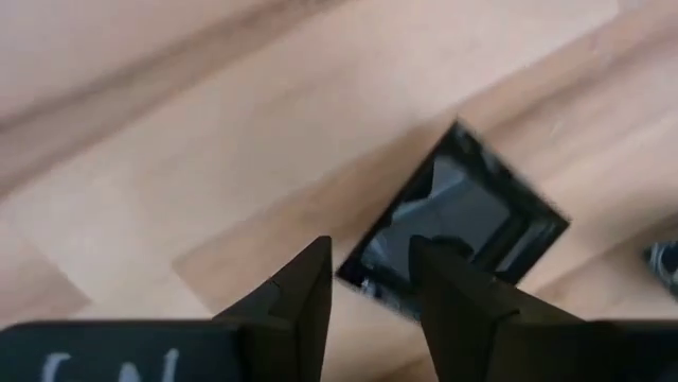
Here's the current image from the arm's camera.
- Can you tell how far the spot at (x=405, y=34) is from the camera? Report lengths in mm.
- About 106 mm
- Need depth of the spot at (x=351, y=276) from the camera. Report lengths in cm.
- About 11.1 cm
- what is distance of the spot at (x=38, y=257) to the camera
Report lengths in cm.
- About 10.8 cm
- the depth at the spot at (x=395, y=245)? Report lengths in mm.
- About 110 mm
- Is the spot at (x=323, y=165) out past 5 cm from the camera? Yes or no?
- Yes
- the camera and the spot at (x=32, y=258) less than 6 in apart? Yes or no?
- Yes
